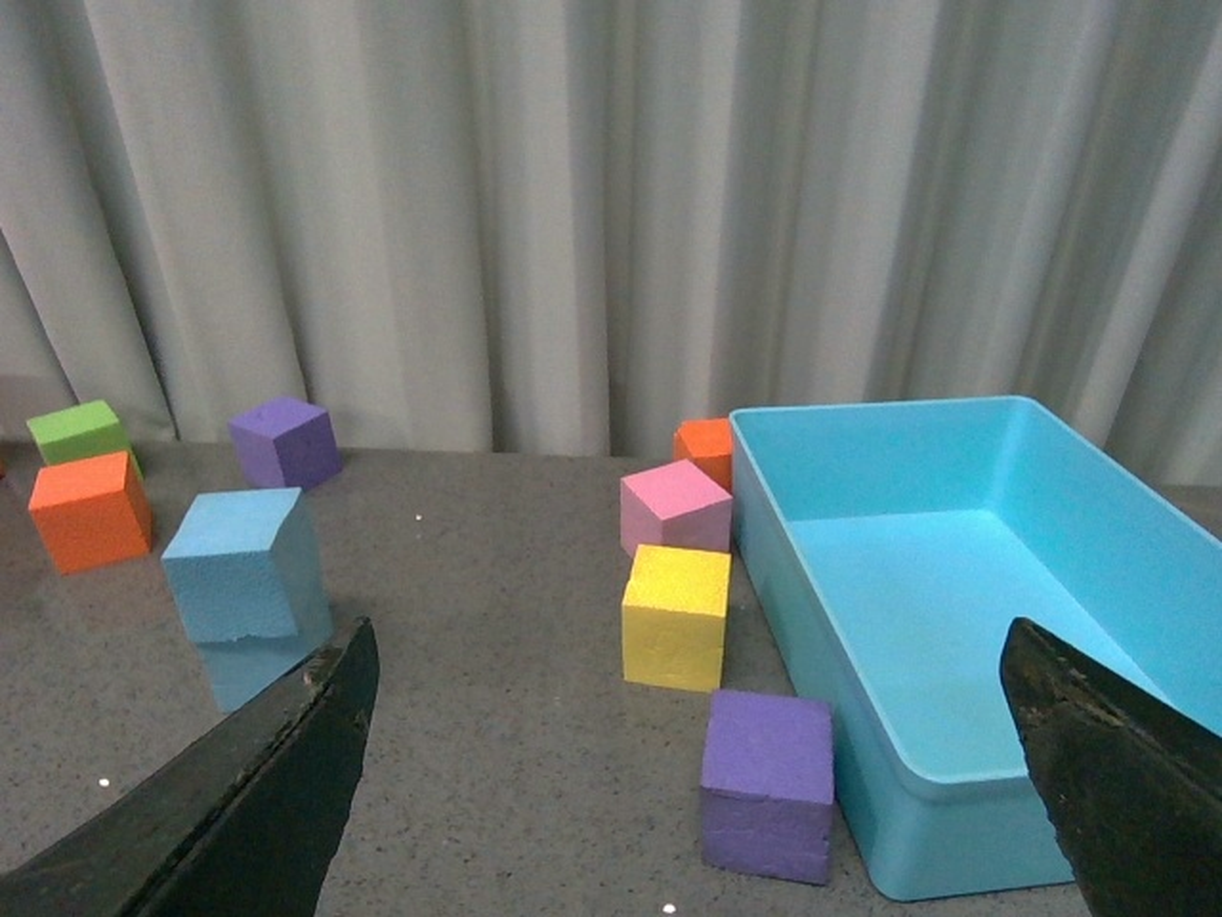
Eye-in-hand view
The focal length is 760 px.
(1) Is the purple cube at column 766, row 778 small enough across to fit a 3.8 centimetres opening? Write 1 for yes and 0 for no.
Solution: 0
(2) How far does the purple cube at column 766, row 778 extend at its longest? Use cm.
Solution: 8.1 centimetres.
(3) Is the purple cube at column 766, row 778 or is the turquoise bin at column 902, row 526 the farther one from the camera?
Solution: The turquoise bin.
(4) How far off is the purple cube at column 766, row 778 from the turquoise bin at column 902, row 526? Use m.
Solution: 0.326 metres.
